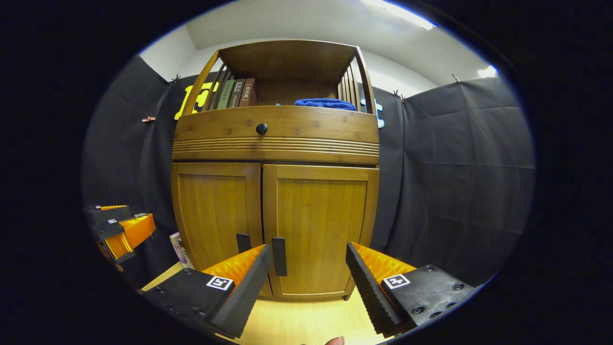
The shoe cabinet @ 275,143 has a depth from the camera of 31.5 cm.
The distance between the lens and the point at 383,77 is 101.9 cm.
Between the point at 278,186 and the point at 386,184, the one lying at greater depth is the point at 386,184.
The point at 255,219 is at a depth of 31.4 cm.
The vector from the point at 276,289 to the point at 278,186 has a length of 35.3 cm.
From the point at 383,77 to the shoe cabinet @ 275,143 it is 142.8 cm.
